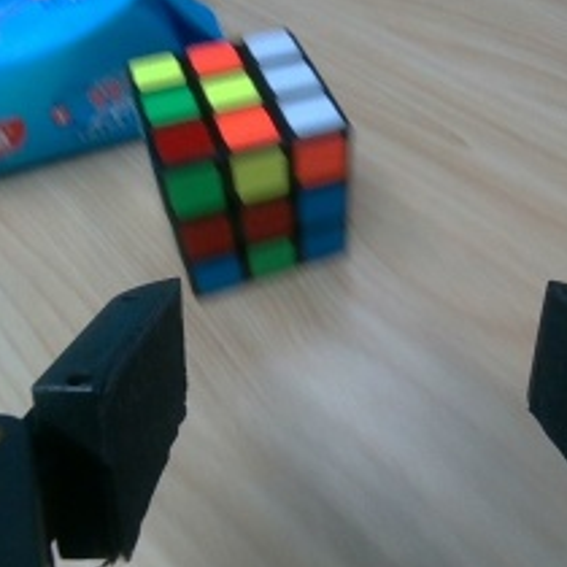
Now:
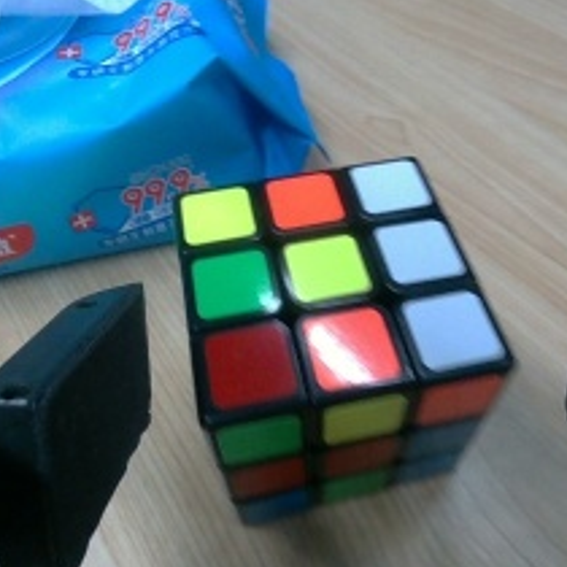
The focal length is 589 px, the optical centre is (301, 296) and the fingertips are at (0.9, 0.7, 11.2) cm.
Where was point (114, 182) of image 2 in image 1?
[82, 83]
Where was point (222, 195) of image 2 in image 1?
[157, 56]
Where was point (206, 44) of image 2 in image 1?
out of view
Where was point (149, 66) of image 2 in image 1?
out of view
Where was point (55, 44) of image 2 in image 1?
out of view
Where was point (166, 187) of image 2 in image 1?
[121, 90]
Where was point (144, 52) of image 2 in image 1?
out of view
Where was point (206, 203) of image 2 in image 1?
[148, 63]
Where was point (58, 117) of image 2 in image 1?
[37, 33]
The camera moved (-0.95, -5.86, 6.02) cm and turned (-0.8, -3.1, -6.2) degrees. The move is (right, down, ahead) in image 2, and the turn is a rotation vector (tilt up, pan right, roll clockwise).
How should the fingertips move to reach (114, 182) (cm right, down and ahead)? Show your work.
Match in image 1: (82, 83)
Lens distortion: small
Corrected for the turn = (82, 83) rotated by (0.8, 3.1, 6.2) degrees = (141, 57)
Disparity in y = 57 - 182 = -125 px
Pixels from centre = 57 - 296 = -239 px
Depth = (focal length × move down - pixels from centre × move ahead) / disparity = (589 × (-5.86) - (-239) × 6.02) / (-125) = (-3451.54 - (-1438.78)) / (-125) = -2012.76 / (-125) = 16.1 cm
Right of the camera = (x - centre x) × depth / focal length = (114 - 301) × 16.1 / 589 = -5.1 cm
Down from the camera = (y - centre y) × depth / focal length = (182 - 296) × 16.1 / 589 = -3.1 cm
Offset = (right, down, depth) - fingertips = (-5.1, -3.1, 16.1) - (0.9, 0.7, 11.2) = (-6.0, -3.8, 4.9) cm
Would closing now pinch that exact spot? no
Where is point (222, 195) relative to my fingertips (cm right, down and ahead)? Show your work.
Match in image 1: (157, 56)
Lens distortion: small
Corrected for the turn = (157, 56) rotated by (0.8, 3.1, 6.2) degrees = (216, 37)
Disparity in y = 37 - 195 = -158 px
Pixels from centre = 37 - 296 = -259 px
Depth = (focal length × move down - pixels from centre × move ahead) / disparity = (589 × (-5.86) - (-259) × 6.02) / (-158) = (-3451.54 - (-1559.18)) / (-158) = -1892.36 / (-158) = 12.0 cm
Right of the camera = (x - centre x) × depth / focal length = (222 - 301) × 12.0 / 589 = -1.6 cm
Down from the camera = (y - centre y) × depth / focal length = (195 - 296) × 12.0 / 589 = -2.1 cm
Offset = (right, down, depth) - fingertips = (-1.6, -2.1, 12.0) - (0.9, 0.7, 11.2) = (-2.5, -2.8, 0.8) cm
Would closing now pinch that exact spot? no
